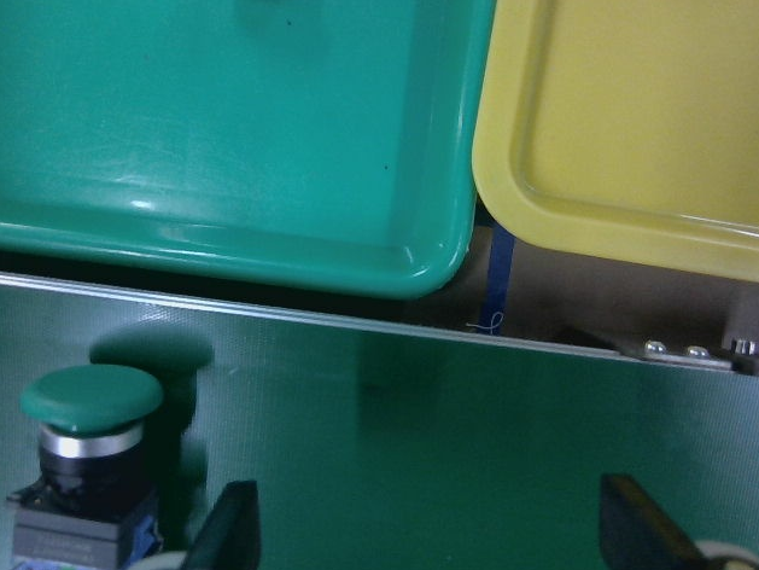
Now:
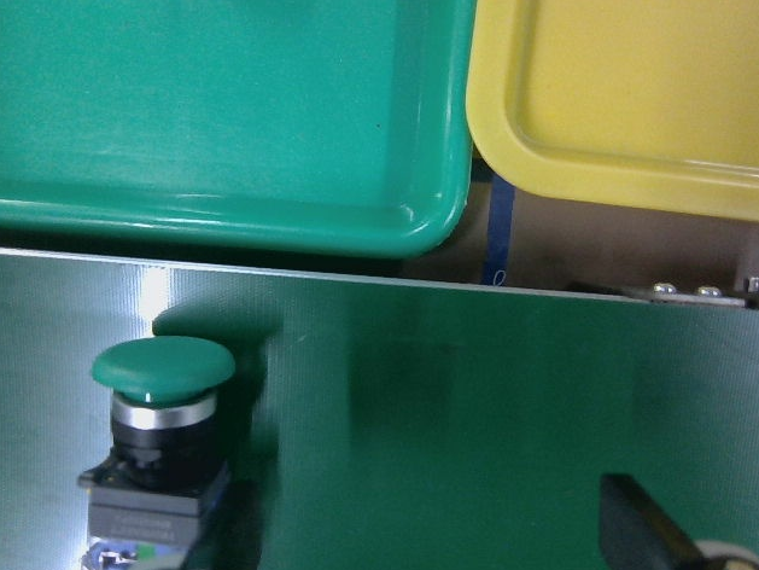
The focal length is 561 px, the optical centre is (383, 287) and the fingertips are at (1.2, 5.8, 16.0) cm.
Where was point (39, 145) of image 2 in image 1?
[54, 170]
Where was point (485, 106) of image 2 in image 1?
[490, 158]
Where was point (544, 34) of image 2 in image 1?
[551, 88]
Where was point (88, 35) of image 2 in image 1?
[108, 65]
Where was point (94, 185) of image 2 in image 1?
[106, 212]
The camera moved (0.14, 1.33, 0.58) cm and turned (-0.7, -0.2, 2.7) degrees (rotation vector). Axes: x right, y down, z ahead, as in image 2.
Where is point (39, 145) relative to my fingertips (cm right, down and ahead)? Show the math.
In image 1: (54, 170)
Lens distortion: small
With the camera's turn undone = (54, 170) rotated by (0.7, 0.2, -2.7) degrees = (51, 179)
Parallax in y = 179 - 145 = 34 px
Pixels from centre = 179 - 287 = -108 px
Depth = (focal length · move down - pixels from centre · move ahead) / parallax = (561 · 1.33 - (-108) · 0.58) / 34 = (746.13 - (-62.64)) / 34 = 808.77 / 34 = 23.8 cm
Right of the camera = (x - centre x) · depth / focal length = (39 - 383) · 23.8 / 561 = -14.6 cm
Down from the camera = (y - centre y) · depth / focal length = (145 - 287) · 23.8 / 561 = -6.0 cm
Offset = (right, down, depth) - fingertips = (-14.6, -6.0, 23.8) - (1.2, 5.8, 16.0) = (-15.8, -11.8, 7.8) cm
Would the fingertips close on that exact spot? no
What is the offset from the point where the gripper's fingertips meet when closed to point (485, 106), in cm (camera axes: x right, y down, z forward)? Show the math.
In image 1: (490, 158)
Lens distortion: small
With the camera's turn undone = (490, 158) rotated by (0.7, 0.2, -2.7) degrees = (486, 146)
Parallax in y = 146 - 106 = 40 px
Pixels from centre = 146 - 287 = -141 px
Depth = (focal length · move down - pixels from centre · move ahead) / parallax = (561 · 1.33 - (-141) · 0.58) / 40 = (746.13 - (-81.78)) / 40 = 827.91 / 40 = 20.7 cm
Right of the camera = (x - centre x) · depth / focal length = (485 - 383) · 20.7 / 561 = 3.8 cm
Down from the camera = (y - centre y) · depth / focal length = (106 - 287) · 20.7 / 561 = -6.7 cm
Offset = (right, down, depth) - fingertips = (3.8, -6.7, 20.7) - (1.2, 5.8, 16.0) = (2.6, -12.5, 4.7) cm
Would the fingertips close on that exact spot? no
